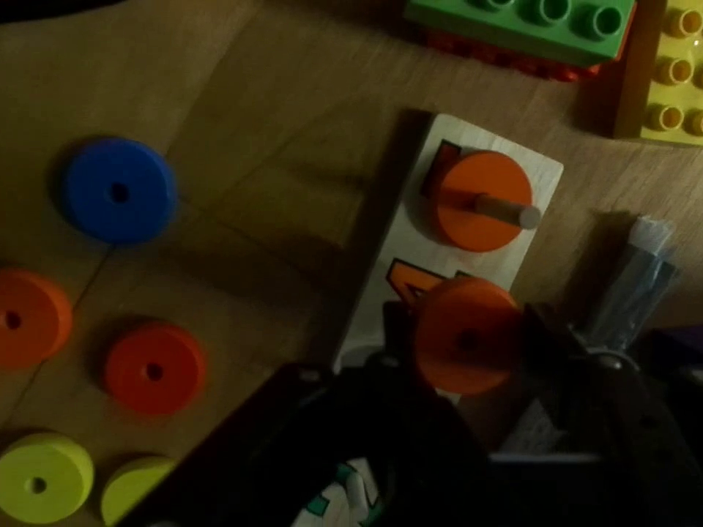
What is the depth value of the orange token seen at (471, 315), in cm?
16 cm.

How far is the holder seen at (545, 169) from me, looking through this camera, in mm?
208 mm.

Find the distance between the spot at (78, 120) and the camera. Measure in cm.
20 cm.

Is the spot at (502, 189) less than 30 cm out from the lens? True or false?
True.

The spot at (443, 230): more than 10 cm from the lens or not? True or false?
True.

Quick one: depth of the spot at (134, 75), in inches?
8 in.

